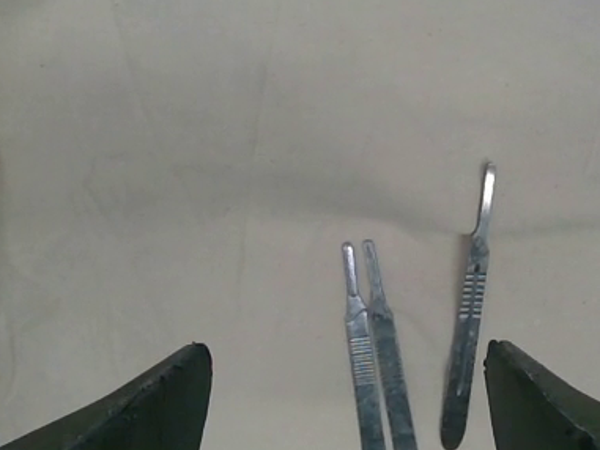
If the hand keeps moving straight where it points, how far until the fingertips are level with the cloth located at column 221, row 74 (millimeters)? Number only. 124
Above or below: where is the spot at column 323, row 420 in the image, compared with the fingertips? below
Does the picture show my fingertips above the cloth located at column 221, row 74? no
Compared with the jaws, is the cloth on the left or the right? left
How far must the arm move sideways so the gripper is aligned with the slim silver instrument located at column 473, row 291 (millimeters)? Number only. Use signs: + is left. -47
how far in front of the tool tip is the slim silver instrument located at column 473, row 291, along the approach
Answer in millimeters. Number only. 80
